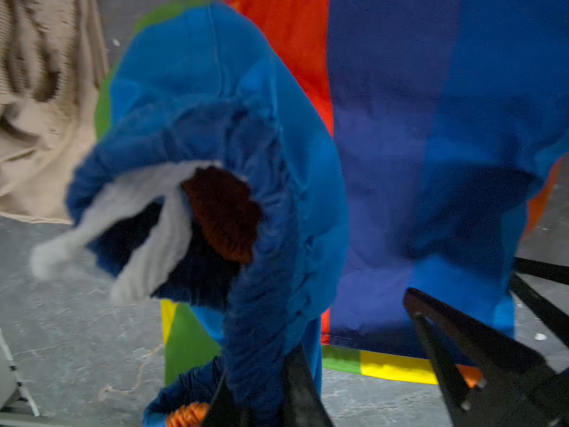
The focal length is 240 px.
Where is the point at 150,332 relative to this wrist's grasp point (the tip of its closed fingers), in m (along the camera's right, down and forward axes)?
(-0.156, 0.087, 0.187)

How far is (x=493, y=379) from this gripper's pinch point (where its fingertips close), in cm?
11.2

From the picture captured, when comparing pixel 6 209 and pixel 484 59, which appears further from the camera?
pixel 6 209

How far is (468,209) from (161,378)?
1.226 feet

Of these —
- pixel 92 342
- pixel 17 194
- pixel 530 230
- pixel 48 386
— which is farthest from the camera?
pixel 48 386

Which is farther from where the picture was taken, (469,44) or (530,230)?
(530,230)

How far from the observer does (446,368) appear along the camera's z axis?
15.6 cm

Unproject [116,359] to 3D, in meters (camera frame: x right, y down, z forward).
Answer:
(-0.218, 0.176, 0.301)

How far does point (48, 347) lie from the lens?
30.9cm

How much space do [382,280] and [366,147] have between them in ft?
0.369

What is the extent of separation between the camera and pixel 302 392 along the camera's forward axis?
66 millimetres

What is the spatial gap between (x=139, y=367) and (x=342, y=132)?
355mm

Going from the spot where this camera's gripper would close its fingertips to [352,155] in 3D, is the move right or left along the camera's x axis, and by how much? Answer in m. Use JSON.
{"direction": "right", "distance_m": 0.062}

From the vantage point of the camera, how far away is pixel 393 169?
0.639 feet

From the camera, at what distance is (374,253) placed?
0.216 meters

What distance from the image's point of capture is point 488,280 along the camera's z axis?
21.0cm

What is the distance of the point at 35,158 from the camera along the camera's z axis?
20.7 cm

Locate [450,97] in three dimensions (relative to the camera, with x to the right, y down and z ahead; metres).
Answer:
(0.119, -0.079, 0.179)

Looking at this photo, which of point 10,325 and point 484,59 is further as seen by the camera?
point 10,325

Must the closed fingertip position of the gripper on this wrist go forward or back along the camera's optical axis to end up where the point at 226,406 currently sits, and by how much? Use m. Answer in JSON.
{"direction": "back", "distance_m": 0.034}

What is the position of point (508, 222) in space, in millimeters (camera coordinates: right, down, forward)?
(172, 6, 198)

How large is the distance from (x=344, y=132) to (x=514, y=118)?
0.114m

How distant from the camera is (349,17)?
0.566ft

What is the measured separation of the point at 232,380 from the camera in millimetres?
64

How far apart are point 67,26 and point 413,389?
45.7 cm

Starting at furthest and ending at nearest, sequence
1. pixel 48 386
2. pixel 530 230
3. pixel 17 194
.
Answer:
pixel 48 386 > pixel 17 194 > pixel 530 230

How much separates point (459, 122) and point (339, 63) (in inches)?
3.82
